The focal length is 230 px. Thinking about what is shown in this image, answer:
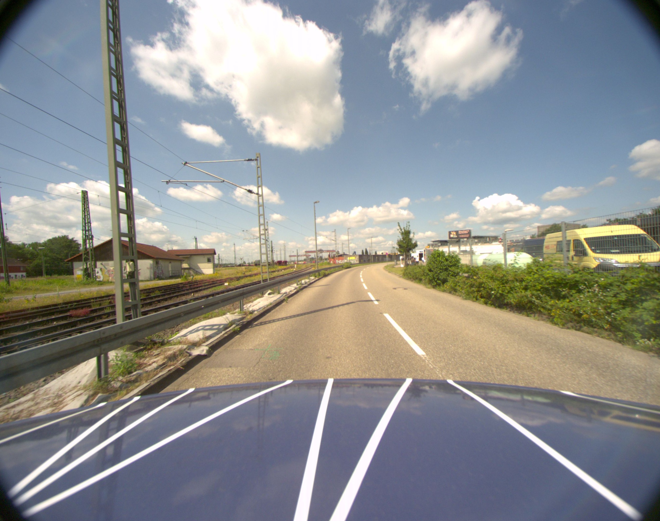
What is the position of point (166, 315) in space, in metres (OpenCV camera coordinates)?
(-6.88, 2.20, 9.65)

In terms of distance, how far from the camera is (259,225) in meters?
11.8

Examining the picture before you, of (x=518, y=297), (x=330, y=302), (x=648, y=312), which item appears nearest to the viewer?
(x=648, y=312)

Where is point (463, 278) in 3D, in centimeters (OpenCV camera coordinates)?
(566, 67, 990)

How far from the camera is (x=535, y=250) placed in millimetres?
7879

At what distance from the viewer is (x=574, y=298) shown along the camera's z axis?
16.3ft

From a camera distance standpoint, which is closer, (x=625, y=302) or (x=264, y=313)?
(x=625, y=302)

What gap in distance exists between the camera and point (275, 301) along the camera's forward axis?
962 cm

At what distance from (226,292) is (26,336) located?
8.67 metres

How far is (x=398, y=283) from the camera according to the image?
15888 mm

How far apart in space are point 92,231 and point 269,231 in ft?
74.4

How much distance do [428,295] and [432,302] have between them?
1.60 m

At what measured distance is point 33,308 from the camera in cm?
1241

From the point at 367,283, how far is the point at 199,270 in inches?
2045

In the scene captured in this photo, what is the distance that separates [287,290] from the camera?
14.4m

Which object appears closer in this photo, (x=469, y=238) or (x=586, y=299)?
(x=586, y=299)

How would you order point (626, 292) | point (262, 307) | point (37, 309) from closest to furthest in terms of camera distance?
point (626, 292) → point (262, 307) → point (37, 309)

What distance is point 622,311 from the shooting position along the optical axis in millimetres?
4034

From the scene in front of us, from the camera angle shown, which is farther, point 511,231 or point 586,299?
point 511,231

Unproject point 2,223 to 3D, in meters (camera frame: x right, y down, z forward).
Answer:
(-31.67, -3.84, 22.35)

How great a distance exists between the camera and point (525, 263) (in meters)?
9.81

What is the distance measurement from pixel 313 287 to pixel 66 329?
1048 cm

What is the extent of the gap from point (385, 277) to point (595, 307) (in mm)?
16163
